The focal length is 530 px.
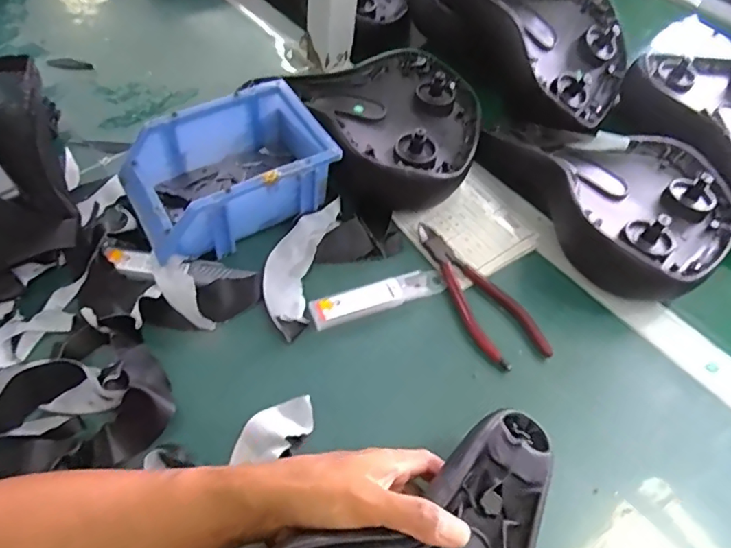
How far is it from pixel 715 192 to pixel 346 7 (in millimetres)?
425

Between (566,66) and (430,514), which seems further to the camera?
(566,66)

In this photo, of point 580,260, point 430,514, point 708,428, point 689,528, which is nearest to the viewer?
point 430,514

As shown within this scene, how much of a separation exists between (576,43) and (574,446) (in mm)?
458

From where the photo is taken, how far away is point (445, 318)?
18.43 inches

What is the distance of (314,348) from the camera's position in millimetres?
440

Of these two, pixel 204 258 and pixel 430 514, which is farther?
pixel 204 258

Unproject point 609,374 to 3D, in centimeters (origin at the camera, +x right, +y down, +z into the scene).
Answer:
(19.8, 8.2, 46.0)

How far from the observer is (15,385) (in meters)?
0.364

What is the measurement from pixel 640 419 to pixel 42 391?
1.520ft

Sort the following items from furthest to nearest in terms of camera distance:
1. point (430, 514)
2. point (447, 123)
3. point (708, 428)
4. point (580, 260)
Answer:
point (447, 123) > point (580, 260) > point (708, 428) > point (430, 514)

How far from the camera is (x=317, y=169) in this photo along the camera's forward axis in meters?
0.466

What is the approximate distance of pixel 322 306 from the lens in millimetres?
452

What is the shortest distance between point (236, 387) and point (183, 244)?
13.2 cm

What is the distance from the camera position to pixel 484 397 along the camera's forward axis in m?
0.435

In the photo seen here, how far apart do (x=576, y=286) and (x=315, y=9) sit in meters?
0.414

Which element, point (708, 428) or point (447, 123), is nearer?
point (708, 428)

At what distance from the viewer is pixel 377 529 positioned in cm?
29.6

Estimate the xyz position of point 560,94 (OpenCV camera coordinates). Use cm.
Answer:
(20.6, -19.4, 59.3)

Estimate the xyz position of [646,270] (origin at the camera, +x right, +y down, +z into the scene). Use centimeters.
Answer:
(23.5, -0.3, 47.5)

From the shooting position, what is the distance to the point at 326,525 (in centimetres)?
29.4

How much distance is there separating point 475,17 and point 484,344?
0.387 meters

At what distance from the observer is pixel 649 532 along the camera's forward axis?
1.311 ft
